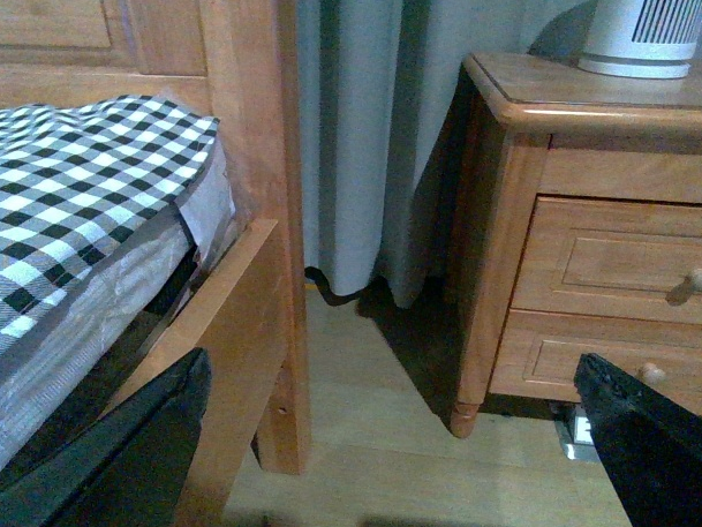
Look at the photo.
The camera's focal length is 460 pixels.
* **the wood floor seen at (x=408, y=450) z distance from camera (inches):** 26.4
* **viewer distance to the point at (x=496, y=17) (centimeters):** 68.6
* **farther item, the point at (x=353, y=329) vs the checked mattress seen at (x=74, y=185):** point at (x=353, y=329)
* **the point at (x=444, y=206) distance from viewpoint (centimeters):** 86.5
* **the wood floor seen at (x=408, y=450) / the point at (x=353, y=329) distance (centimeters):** 29.6
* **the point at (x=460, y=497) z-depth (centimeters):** 60.9
